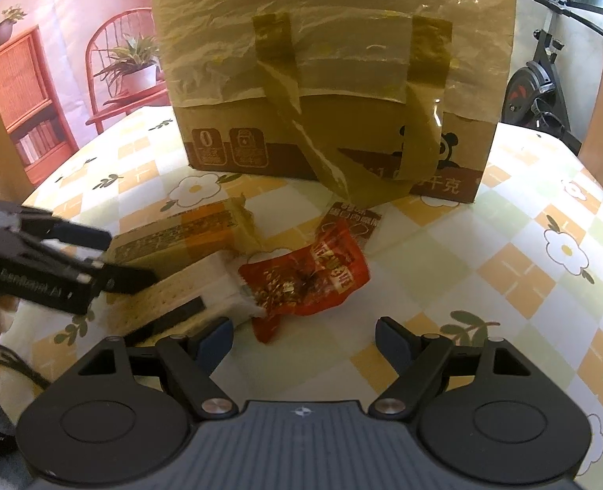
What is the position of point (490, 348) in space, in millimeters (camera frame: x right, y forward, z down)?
(59, 74, 32)

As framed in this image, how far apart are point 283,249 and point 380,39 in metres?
0.161

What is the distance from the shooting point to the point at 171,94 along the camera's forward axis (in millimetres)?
227

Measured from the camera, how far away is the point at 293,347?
0.155 meters

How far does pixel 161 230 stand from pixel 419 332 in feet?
0.581

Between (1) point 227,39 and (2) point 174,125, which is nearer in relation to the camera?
(1) point 227,39

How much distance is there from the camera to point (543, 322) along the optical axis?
0.465 ft

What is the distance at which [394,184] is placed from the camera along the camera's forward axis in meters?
0.206

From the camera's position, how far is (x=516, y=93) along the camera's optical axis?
0.960 metres

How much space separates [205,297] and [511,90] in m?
1.579

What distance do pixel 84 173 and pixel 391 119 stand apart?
413mm

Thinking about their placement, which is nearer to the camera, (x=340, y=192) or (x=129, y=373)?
(x=129, y=373)

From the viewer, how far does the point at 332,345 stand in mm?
154

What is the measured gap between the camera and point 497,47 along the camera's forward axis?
0.419 feet

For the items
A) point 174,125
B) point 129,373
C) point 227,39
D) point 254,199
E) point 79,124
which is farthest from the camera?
point 79,124

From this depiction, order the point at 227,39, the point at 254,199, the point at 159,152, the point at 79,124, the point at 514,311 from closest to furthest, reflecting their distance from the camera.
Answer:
the point at 514,311 → the point at 227,39 → the point at 254,199 → the point at 159,152 → the point at 79,124

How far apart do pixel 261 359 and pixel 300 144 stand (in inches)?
5.66

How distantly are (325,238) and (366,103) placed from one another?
0.103m

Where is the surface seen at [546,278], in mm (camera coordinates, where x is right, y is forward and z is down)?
(186, 165, 25)

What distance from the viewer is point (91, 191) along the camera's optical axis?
0.296 m

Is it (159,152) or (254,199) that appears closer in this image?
(254,199)

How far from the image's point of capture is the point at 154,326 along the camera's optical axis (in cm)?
14.7

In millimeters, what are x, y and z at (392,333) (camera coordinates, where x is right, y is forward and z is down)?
(36, 110, 35)
